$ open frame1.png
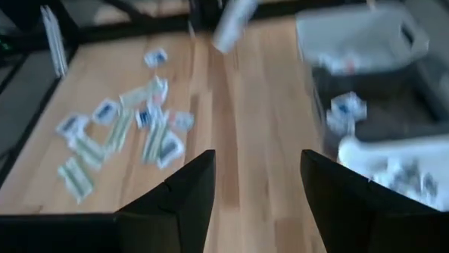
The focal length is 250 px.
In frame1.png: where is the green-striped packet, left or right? left
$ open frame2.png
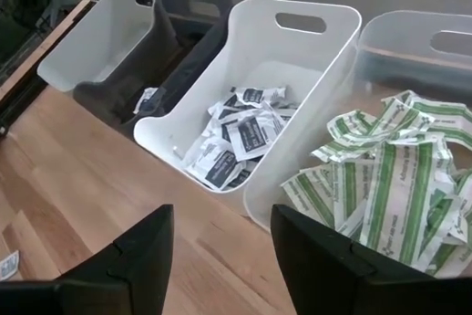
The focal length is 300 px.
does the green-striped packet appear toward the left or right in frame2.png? right
